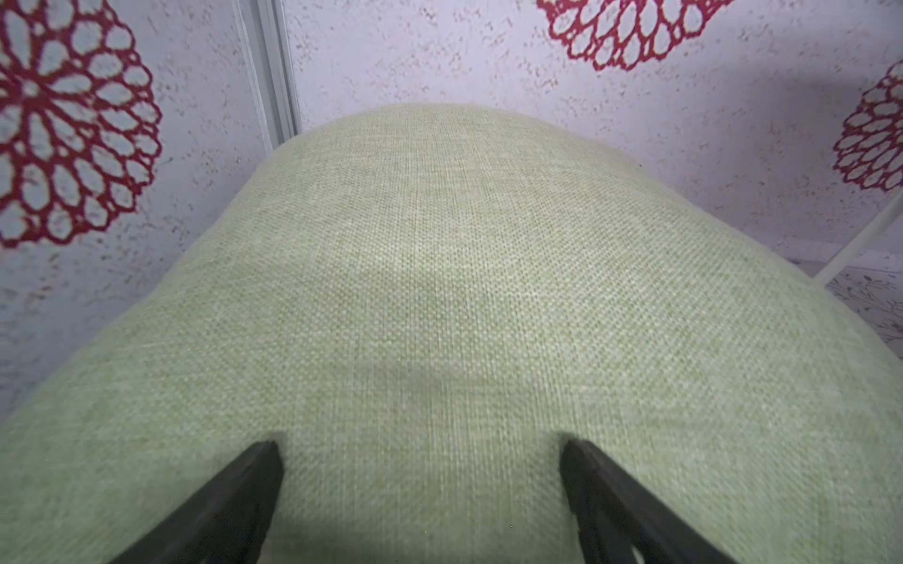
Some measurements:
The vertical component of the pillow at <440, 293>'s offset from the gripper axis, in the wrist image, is 1.1 inches up.
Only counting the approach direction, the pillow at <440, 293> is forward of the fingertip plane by 1.8 inches.
